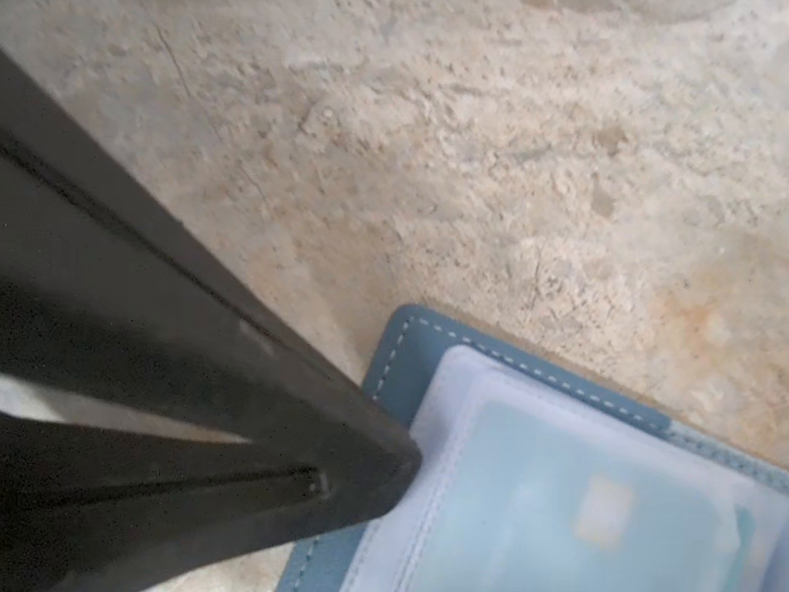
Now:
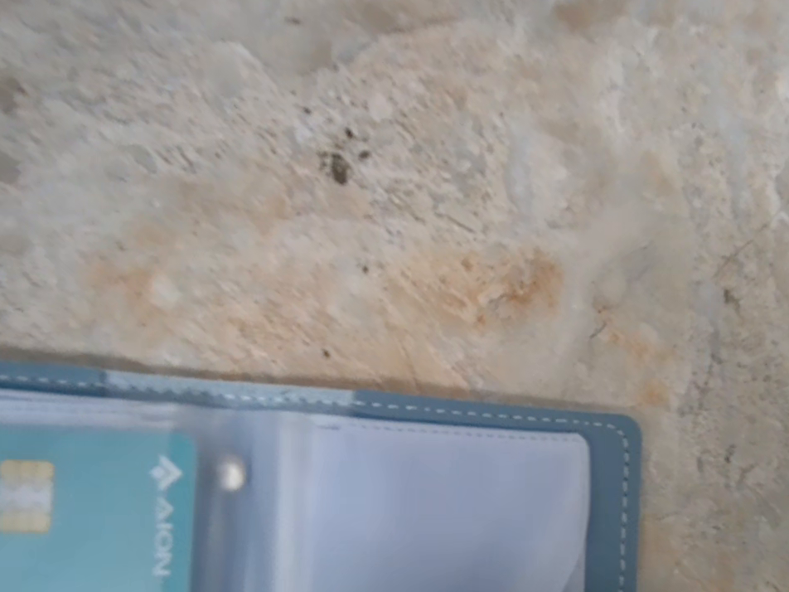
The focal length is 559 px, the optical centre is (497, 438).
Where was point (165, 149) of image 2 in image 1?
[734, 202]
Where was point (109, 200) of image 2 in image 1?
[683, 242]
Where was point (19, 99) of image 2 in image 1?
[622, 145]
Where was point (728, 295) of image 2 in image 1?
out of view
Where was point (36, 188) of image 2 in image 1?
[626, 224]
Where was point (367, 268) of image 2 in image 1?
out of view
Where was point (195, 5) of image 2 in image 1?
[775, 75]
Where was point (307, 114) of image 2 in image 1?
out of view
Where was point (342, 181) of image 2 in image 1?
out of view
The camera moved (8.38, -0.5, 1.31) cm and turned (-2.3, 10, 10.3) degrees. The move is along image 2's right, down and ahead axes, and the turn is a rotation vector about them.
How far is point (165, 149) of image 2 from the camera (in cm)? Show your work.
In image 1: (734, 202)
Lens distortion: small, but non-square pixels can throw off triangulation
Depth by eye ≈ 10.8 cm
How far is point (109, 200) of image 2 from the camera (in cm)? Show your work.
In image 1: (683, 242)
Lens distortion: small, but non-square pixels can throw off triangulation
Depth by eye ≈ 10.6 cm
